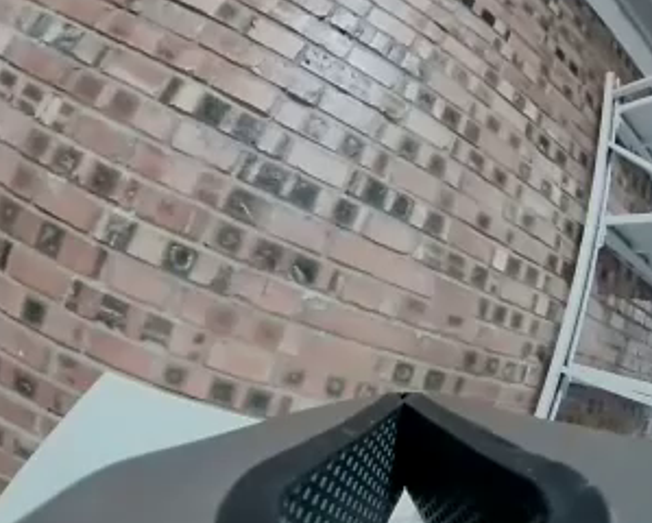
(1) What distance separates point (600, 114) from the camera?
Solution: Around 0.784 metres
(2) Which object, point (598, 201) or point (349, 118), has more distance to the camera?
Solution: Point (598, 201)
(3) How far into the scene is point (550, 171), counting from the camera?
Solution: Around 0.723 metres
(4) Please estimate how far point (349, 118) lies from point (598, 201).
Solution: Around 0.726 metres
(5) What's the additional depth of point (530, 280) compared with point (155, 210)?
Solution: Around 0.197 metres
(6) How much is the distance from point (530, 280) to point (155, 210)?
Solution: Around 0.811 metres
